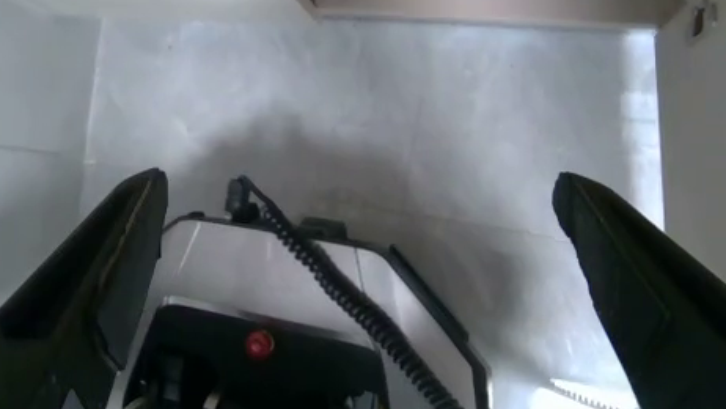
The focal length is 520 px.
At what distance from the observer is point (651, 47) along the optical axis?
0.633m

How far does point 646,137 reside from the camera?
0.639m

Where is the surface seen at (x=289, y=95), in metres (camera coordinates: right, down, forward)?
(-0.107, -0.159, 0.741)

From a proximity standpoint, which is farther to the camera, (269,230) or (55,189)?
(55,189)

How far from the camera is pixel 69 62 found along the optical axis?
29.65 inches

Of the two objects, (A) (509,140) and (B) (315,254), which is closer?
(B) (315,254)

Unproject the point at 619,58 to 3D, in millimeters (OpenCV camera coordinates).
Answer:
(308, -176, 639)

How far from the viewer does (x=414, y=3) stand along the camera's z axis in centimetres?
57.3

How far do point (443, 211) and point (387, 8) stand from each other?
0.270 metres

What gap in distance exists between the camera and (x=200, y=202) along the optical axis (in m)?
0.780

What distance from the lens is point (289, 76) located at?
2.426 feet

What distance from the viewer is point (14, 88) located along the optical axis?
0.679 metres

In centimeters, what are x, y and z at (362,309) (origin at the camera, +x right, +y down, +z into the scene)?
(-0.2, 9.7, 48.0)

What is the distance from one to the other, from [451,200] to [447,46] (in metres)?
0.204

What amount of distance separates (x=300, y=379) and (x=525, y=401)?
0.330 metres

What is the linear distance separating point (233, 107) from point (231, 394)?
0.422 m

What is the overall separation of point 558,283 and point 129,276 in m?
0.641

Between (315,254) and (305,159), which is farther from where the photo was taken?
(305,159)

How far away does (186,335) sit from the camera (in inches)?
20.45

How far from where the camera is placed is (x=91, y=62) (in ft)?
2.610

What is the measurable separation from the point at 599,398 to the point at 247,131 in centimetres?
59.0
